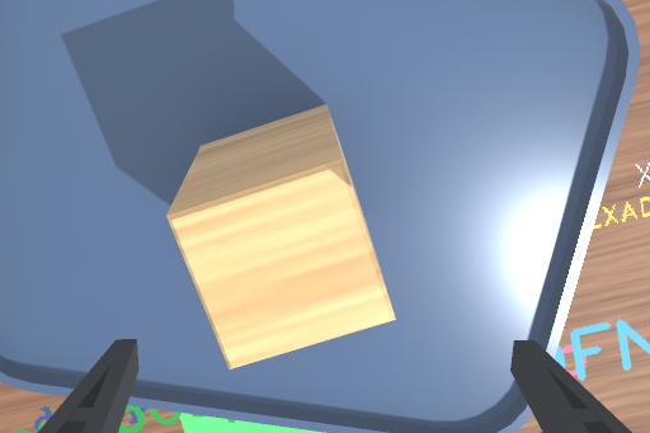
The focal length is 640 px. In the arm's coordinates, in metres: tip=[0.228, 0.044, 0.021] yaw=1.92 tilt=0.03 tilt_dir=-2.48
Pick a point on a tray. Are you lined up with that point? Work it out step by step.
Tray: at (239, 42)
Where the gripper would land: (317, 270)
Offset right in the image: about -0.027 m
Offset up in the image: about 0.055 m
Image right, in the arm's axes = (cos(yaw), sin(yaw)) = (cos(1.92), sin(1.92)) = (-0.342, 0.940)
Image up, in the arm's axes = (-sin(yaw), cos(yaw)) = (-0.940, -0.342)
Move = offset right * image right + offset up * image up = -0.027 * (-0.342, 0.940) + 0.055 * (-0.940, -0.342) = (-0.042, -0.044) m
New position = tip + move = (0.228, 0.044) + (-0.042, -0.044) = (0.186, 0.000) m
Length of the move = sqrt((-0.042)^2 + (-0.044)^2) = 0.061 m
Lined up (within 0.02 m)? 0.061 >= 0.02, so no
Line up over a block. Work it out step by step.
Block: at (278, 240)
Where the gripper would land: (317, 270)
Offset right in the image: about -0.011 m
Offset up in the image: about 0.008 m
Image right, in the arm's axes = (cos(yaw), sin(yaw)) = (cos(1.92), sin(1.92)) = (-0.342, 0.940)
Image up, in the arm's axes = (-sin(yaw), cos(yaw)) = (-0.940, -0.342)
Move = offset right * image right + offset up * image up = -0.011 * (-0.342, 0.940) + 0.008 * (-0.940, -0.342) = (-0.004, -0.013) m
New position = tip + move = (0.228, 0.044) + (-0.004, -0.013) = (0.224, 0.031) m
Length of the move = sqrt((-0.004)^2 + (-0.013)^2) = 0.014 m
Lined up already (within 0.02 m)? 0.014 < 0.02, so yes
